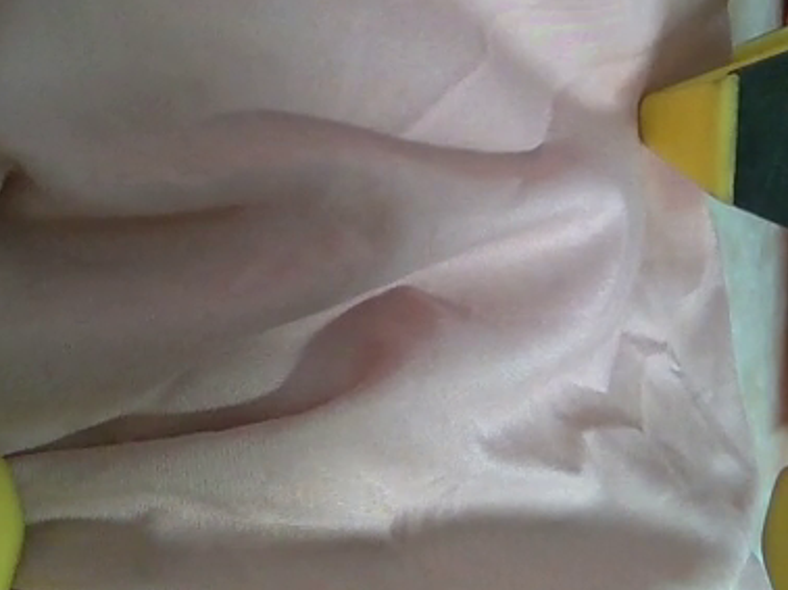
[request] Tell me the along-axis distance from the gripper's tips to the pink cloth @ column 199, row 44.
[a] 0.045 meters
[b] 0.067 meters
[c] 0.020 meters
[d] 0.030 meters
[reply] a
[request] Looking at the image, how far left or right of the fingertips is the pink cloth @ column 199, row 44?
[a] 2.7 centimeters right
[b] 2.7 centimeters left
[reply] b
